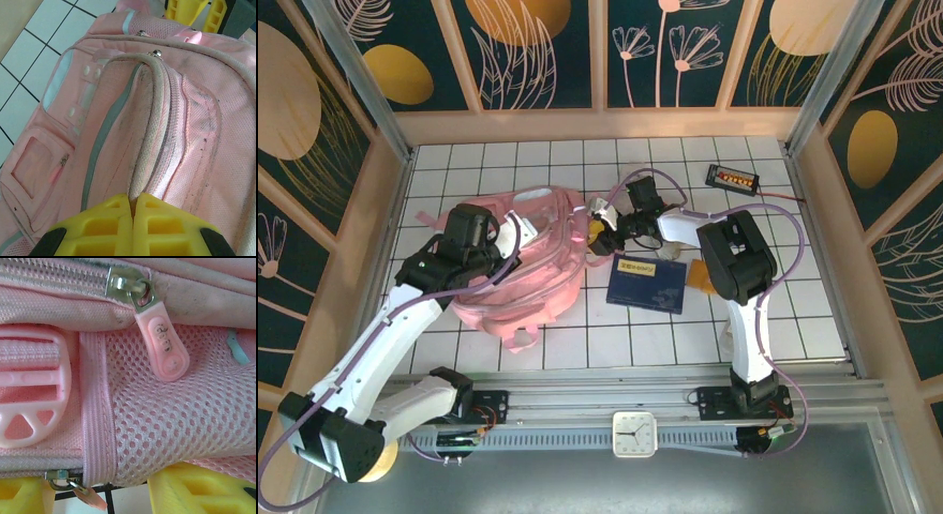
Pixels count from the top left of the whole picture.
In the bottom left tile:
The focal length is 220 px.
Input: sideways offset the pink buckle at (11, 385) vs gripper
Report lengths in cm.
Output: Laterally, the pink buckle at (11, 385) lies away from the gripper tips by 2.6 centimeters to the left.
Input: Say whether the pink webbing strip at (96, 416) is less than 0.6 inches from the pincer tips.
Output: No
